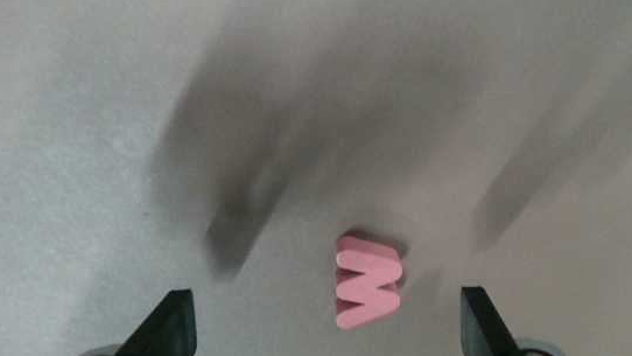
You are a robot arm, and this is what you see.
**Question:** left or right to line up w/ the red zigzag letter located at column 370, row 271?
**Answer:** right

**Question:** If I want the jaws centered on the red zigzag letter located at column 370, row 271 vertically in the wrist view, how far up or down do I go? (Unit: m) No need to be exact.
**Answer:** up: 0.01

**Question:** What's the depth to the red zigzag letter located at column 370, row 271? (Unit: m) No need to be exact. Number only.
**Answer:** 0.16

